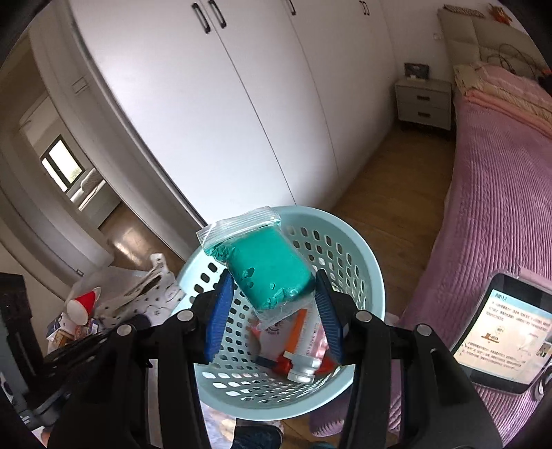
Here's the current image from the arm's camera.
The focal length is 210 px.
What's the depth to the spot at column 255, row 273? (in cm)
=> Around 10.7 cm.
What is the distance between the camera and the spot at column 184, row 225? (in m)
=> Estimated at 1.205 m.
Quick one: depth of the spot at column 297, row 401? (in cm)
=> It's 13.5 cm away.
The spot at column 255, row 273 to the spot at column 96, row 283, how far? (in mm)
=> Around 445 mm.
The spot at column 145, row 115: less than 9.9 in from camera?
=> Nope.
